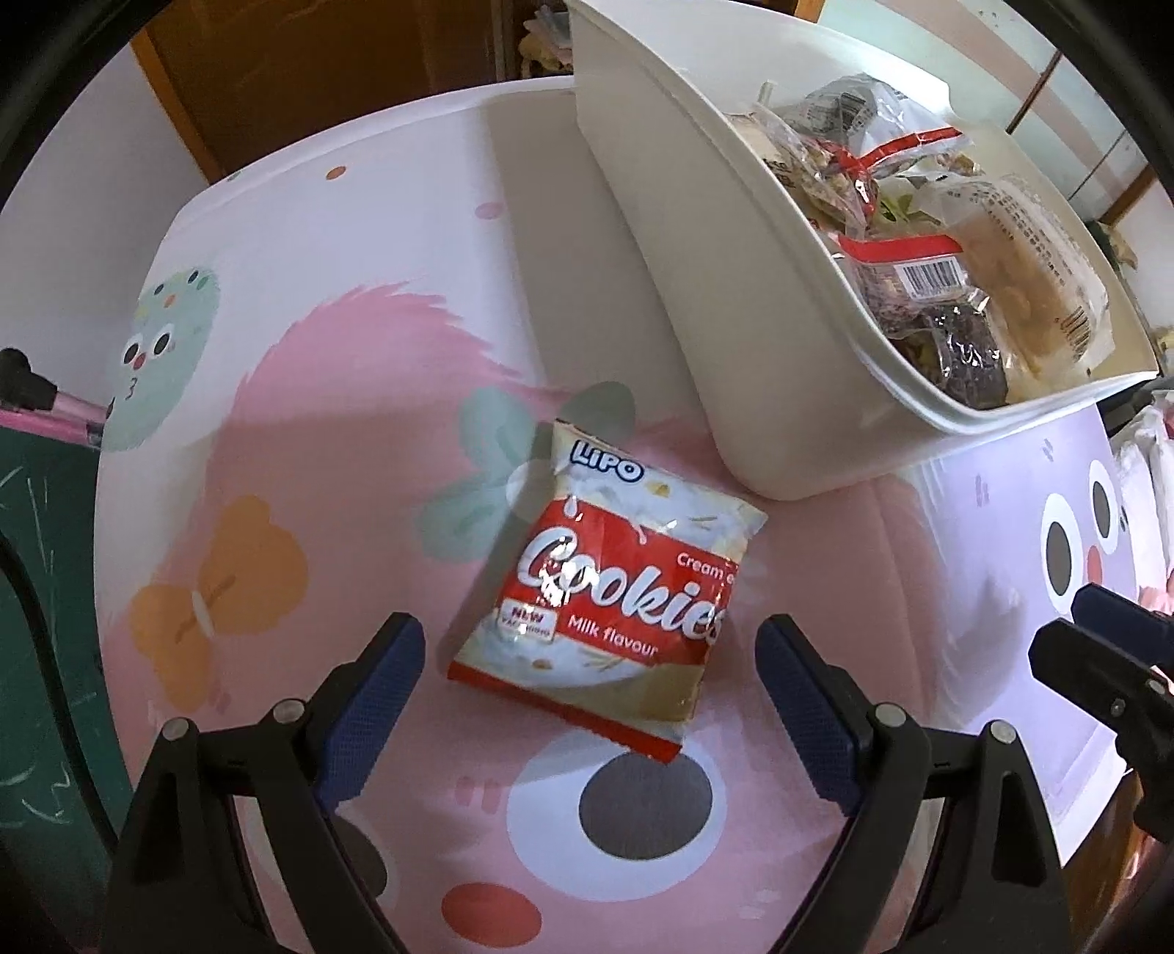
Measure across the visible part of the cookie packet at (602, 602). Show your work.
Actual size ≈ 6.9 cm
Endpoints: (561, 705), (657, 468)
Size in the image = √((657 − 561)² + (705 − 468)²) = 256 px
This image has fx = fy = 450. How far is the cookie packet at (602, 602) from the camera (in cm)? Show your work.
Depth = focal length × actual size ÷ size in the image = 450 × 6.9 ÷ 256 = 12.1 cm
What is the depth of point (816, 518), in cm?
13.6
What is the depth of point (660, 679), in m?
0.112
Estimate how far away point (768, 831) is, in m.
0.110
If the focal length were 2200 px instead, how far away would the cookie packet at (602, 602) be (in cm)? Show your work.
Depth = focal length × actual size ÷ size in the image = 2200 × 6.9 ÷ 256 = 59.3 cm
